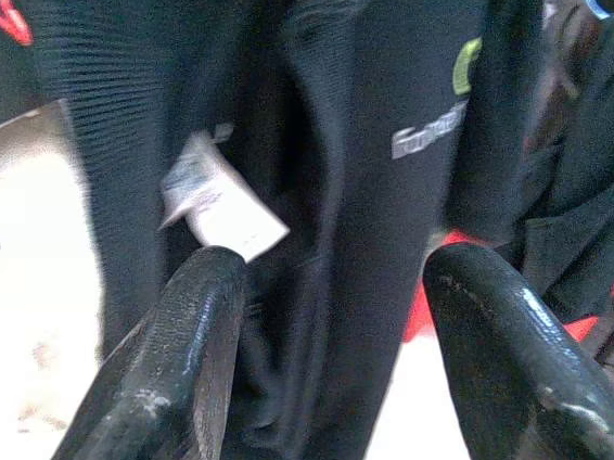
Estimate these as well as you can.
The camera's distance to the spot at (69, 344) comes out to 93.8 cm.
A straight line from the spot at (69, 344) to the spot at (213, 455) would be 102.4 cm long.
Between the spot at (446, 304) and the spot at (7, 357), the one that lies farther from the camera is the spot at (7, 357).
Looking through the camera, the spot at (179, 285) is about 7.6 cm away.
